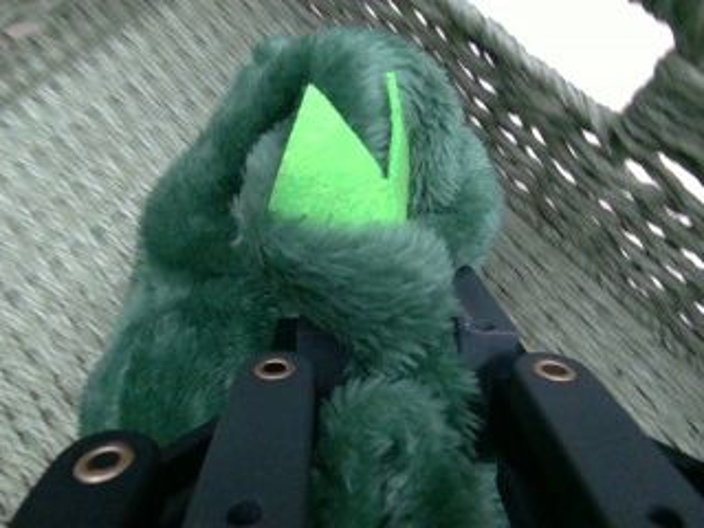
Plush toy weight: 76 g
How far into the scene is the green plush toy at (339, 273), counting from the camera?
About 79 mm.
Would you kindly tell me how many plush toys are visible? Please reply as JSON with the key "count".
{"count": 1}
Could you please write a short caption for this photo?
Gripper holding a plush in a basket
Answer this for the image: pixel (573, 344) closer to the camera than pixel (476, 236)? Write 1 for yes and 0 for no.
0
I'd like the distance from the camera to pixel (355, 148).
About 86 mm.
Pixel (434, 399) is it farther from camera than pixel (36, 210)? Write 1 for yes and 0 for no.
0
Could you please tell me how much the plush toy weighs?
The plush toy weighs 76 g.
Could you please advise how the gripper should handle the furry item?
Squeeze gently and lift slowly.
